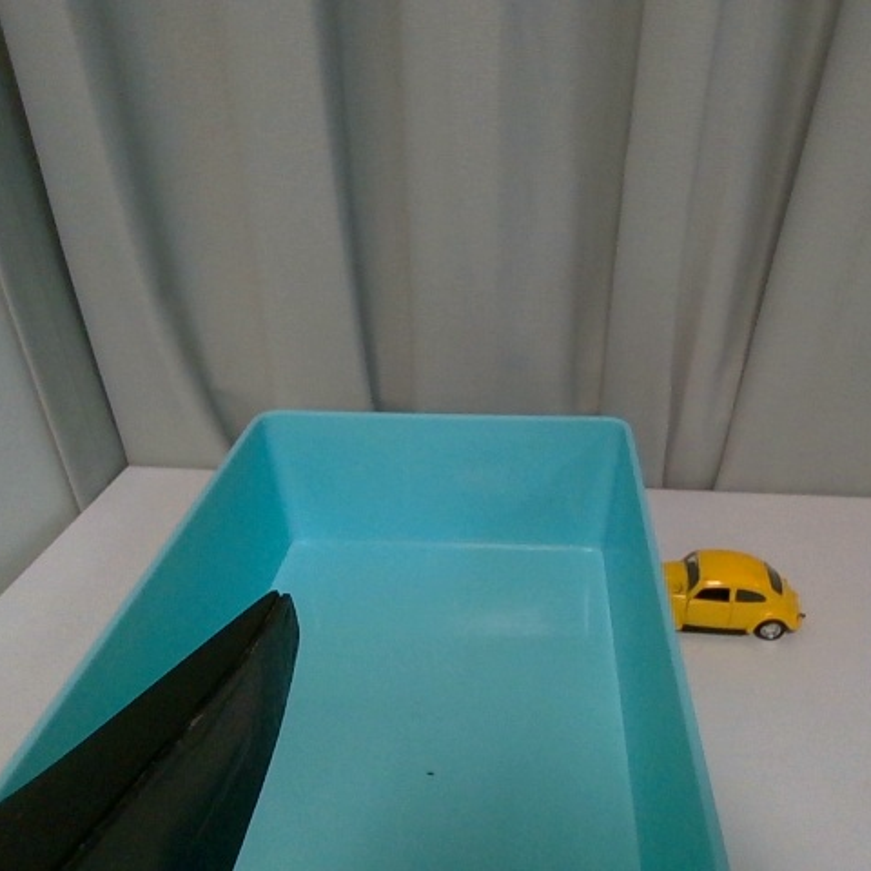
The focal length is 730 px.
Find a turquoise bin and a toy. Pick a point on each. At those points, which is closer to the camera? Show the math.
Turquoise bin: at (489, 712), depth ≈ 39.0 cm
Toy: at (726, 590), depth ≈ 43.2 cm
Depths: 39.0 < 43.2
Answer: turquoise bin
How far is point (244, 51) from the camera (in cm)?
41.2
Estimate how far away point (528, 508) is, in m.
0.499
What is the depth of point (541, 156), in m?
0.440
